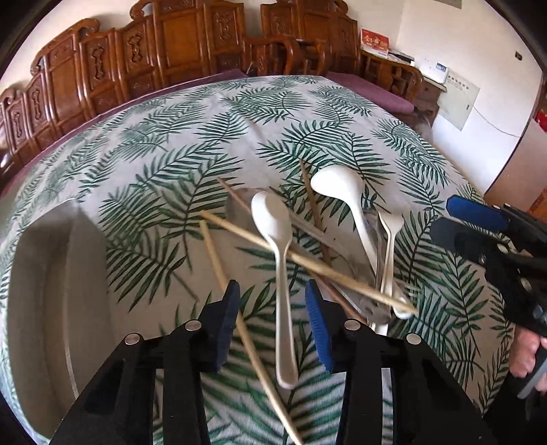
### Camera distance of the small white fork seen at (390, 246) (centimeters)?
15.1 cm

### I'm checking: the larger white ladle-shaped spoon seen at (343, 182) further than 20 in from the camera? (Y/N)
N

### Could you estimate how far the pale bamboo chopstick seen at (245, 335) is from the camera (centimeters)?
12.5 cm

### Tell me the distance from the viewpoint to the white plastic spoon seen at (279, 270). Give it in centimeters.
13.8 cm

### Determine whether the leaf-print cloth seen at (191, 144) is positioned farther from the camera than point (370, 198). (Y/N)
Y

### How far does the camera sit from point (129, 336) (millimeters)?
64 mm

